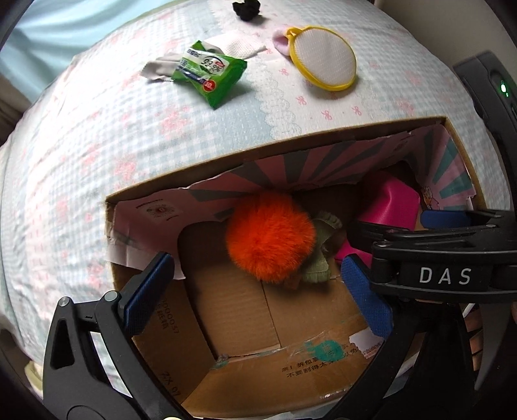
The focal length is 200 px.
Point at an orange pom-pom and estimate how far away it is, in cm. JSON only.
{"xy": [270, 235], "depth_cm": 13.8}
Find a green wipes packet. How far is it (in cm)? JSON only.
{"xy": [212, 73], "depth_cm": 22.0}
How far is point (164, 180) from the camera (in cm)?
11.7
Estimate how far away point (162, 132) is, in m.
0.236
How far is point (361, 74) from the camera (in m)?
0.248
